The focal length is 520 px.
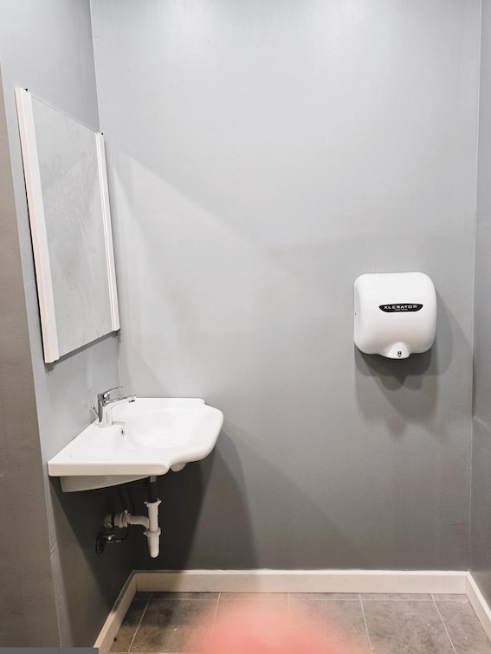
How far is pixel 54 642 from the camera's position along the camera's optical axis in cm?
162

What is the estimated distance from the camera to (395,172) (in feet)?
6.69

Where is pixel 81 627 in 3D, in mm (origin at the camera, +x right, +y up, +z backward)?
(-551, -1013, -1779)

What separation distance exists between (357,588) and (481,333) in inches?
48.1

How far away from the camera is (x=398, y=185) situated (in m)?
2.05

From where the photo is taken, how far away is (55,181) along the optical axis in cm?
166

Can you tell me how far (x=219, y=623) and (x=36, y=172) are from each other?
1820mm

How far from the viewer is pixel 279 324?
215 centimetres

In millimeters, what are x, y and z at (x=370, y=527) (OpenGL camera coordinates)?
(536, -861, -2238)

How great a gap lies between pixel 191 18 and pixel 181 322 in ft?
3.93

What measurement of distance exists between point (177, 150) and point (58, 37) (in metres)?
0.56

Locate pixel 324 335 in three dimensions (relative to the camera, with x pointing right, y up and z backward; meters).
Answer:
(0.33, -0.03, -2.15)

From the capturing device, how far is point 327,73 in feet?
6.59

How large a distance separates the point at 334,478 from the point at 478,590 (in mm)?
723

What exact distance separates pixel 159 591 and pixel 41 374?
51.7 inches

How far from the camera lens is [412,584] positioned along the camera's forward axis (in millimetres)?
2255

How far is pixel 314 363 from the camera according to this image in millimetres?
2166

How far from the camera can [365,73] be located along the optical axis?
200 centimetres
